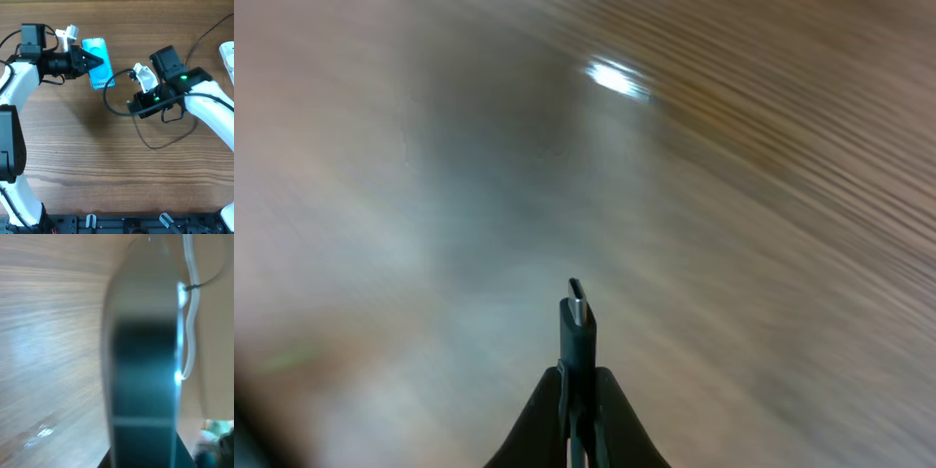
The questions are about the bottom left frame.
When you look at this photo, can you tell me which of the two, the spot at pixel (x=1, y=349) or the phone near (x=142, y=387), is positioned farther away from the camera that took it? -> The spot at pixel (x=1, y=349)
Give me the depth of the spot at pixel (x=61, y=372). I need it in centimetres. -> About 26.8 centimetres
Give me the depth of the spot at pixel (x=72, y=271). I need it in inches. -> About 11.3 inches
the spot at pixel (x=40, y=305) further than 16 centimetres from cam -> Yes
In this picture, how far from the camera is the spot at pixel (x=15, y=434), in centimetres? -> About 22.1 centimetres
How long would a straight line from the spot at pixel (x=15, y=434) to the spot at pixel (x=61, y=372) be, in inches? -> About 2.9 inches
